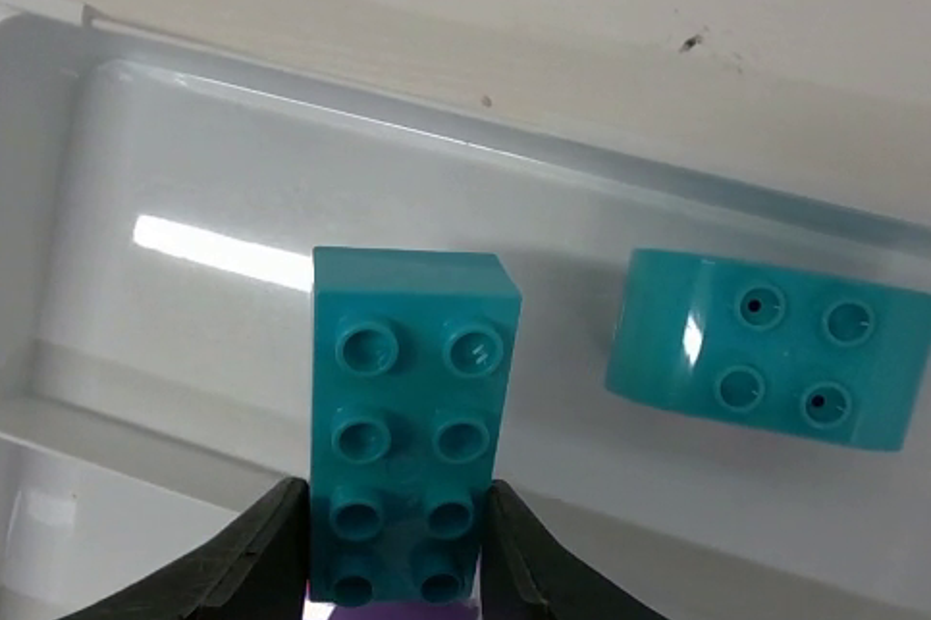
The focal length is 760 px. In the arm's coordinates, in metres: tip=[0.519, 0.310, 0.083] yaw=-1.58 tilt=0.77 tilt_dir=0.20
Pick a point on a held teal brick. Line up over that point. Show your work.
Held teal brick: pixel (413, 387)
Where the gripper would land: (393, 497)
Error right in the image ≈ 0.008 m
Error up in the image ≈ 0.024 m
Image right, in the arm's axes = (cos(yaw), sin(yaw)) = (cos(-1.58), sin(-1.58)) = (-0.009, -1.000)
Image up, in the arm's axes = (-sin(yaw), cos(yaw)) = (1.000, -0.009)
Move = error right × image right + error up × image up = 0.008 × (-0.009, -1.000) + 0.024 × (1.000, -0.009) = (0.024, -0.008) m
Target = tip + move = (0.519, 0.310) + (0.024, -0.008) = (0.543, 0.302) m
Length of the move = √(0.024² + (-0.008)²) = 0.025 m
Already lined up (within 0.02 m)? 0.025 ≥ 0.02, so no
